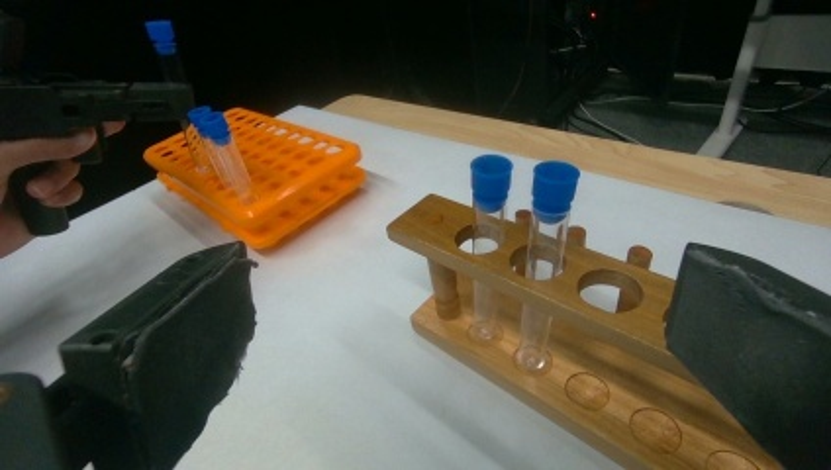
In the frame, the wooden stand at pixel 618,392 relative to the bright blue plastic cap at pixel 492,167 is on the right.
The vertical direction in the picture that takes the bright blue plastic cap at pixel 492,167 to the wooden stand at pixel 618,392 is down.
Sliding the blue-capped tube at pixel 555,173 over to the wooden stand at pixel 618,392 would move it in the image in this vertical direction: down.
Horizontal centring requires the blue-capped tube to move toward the left.
